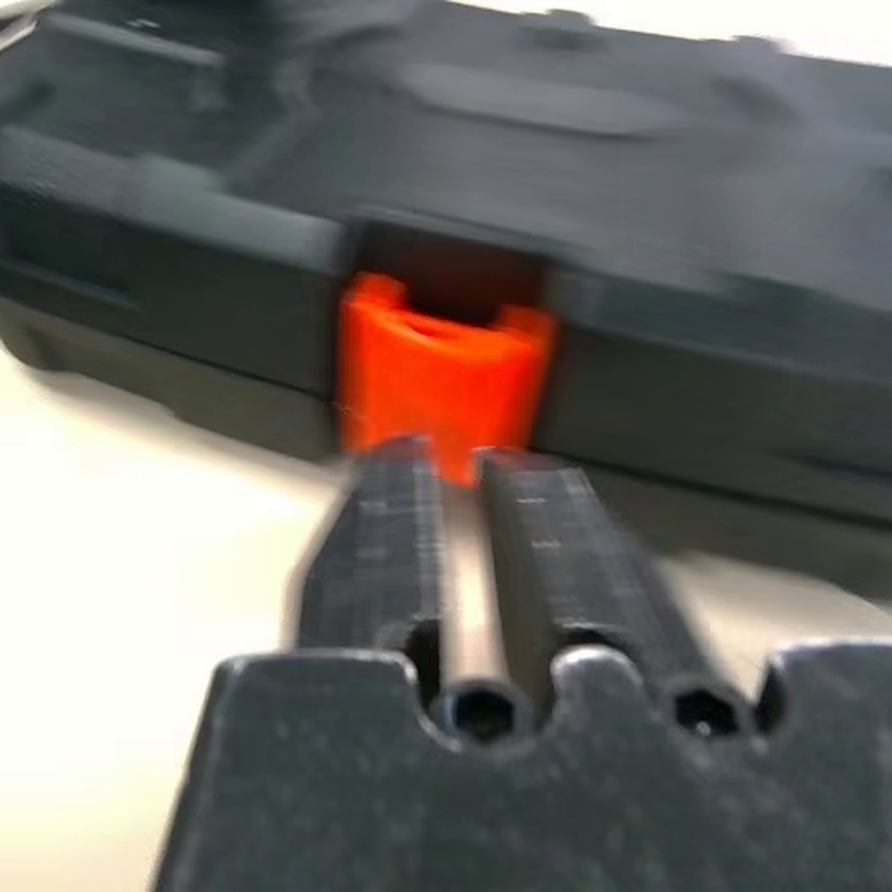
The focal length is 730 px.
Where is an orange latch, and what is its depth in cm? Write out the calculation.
Location: (419, 372)
Endpoints: (341, 363), (536, 405)
Apparent span = sqrt((536 - 341)^2 + (405 - 363)^2) = 199 px
Actual span: about 3.0 cm
Distance from the camera = focal length * actual span / apparent span = 730 * 3.0 / 199 = 11.0 cm
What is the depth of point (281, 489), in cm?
15.4
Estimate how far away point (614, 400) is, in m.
0.101
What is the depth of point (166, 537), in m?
0.146
